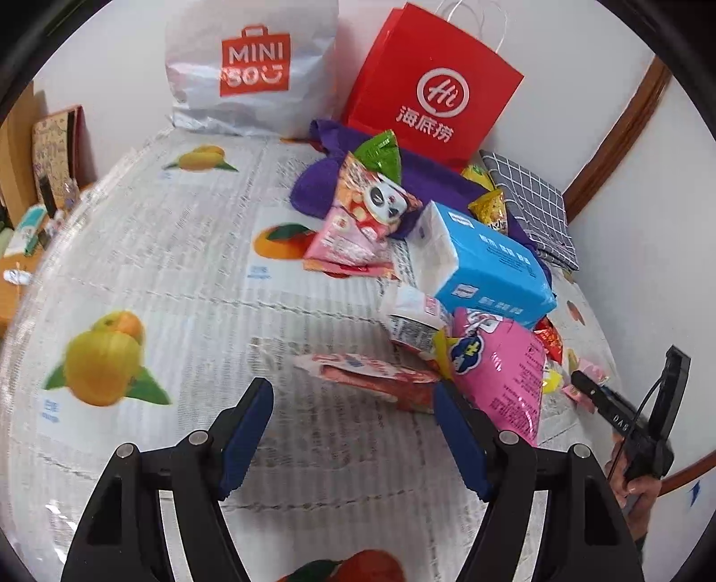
Distance of the surface at (147, 238) from the lens?
(a) 26 cm
(b) 6 cm
(c) 10 cm
(d) 16 cm
Answer: d
What's the camera's distance to the surface at (170, 351)?
(a) 13 cm
(b) 3 cm
(c) 6 cm
Answer: a
Hey, which is nearer the camera, the surface at (280, 353) or the surface at (485, 434)?
(a) the surface at (280, 353)
(b) the surface at (485, 434)
Answer: b
Not the pixel distance, the real one: how far is the surface at (280, 353) from the surface at (327, 494)?
(a) 8 cm
(b) 5 cm
Answer: a
I want to know how far the surface at (575, 399) is from the camera.
(a) 57 cm
(b) 23 cm
(c) 89 cm
(d) 37 cm
Answer: b
Which lies at the greater depth: the surface at (327, 494) or the surface at (224, 468)?
(a) the surface at (327, 494)
(b) the surface at (224, 468)
Answer: a
